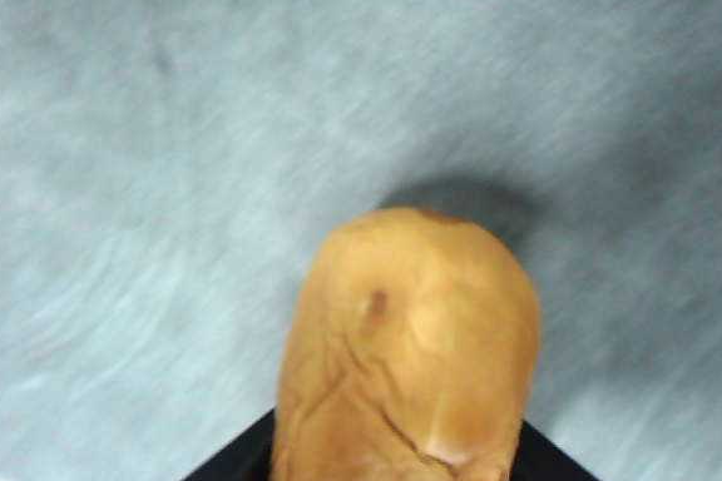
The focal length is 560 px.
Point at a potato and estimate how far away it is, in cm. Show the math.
Pixel: (404, 353)
Endpoints: (278, 387), (517, 437)
Size in pixels = √((517 - 278)² + (437 - 387)²) = 244 px
True size ≈ 4.3 cm
Depth = focal length × true size / size in pixels = 560 × 4.3 / 244 = 9.9 cm
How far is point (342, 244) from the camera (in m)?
0.10
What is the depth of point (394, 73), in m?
0.12
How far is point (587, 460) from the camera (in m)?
0.14
